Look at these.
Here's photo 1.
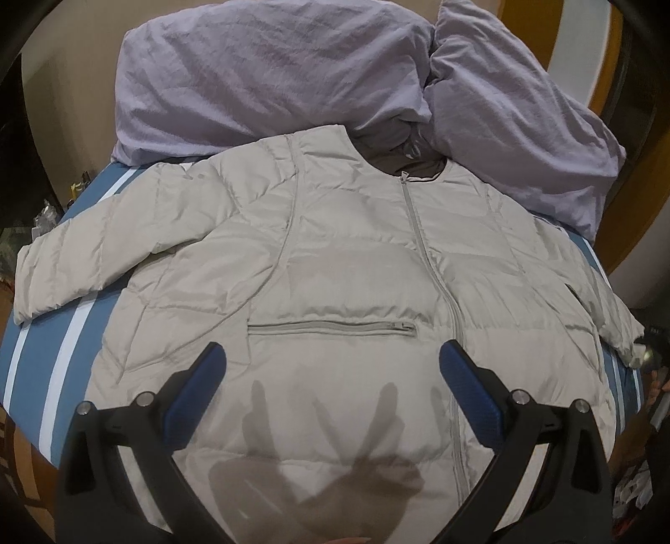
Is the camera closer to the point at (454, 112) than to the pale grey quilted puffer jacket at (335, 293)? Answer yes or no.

no

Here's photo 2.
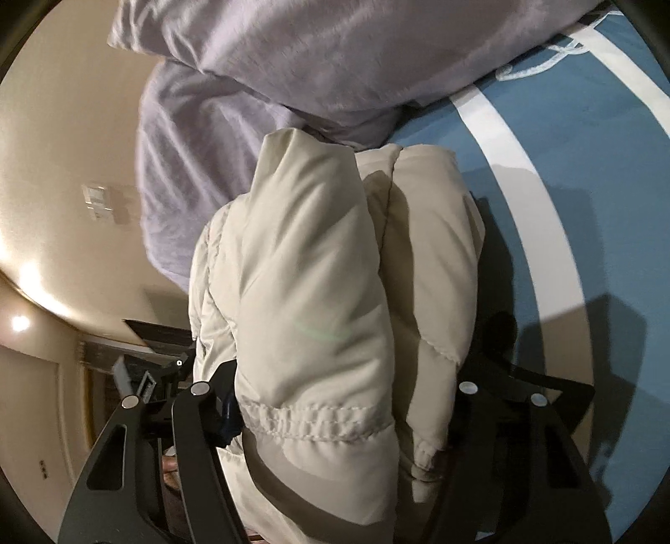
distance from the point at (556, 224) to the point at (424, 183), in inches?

Looks like 3.0 in.

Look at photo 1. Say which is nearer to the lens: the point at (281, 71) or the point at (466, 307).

Looks like the point at (466, 307).

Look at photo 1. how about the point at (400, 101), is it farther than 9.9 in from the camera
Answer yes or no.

yes

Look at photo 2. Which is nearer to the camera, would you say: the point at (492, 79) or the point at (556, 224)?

the point at (556, 224)

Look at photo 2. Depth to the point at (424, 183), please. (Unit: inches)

The camera is 3.6 in from the point at (424, 183).

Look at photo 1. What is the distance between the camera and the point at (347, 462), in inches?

4.9 in, roughly.

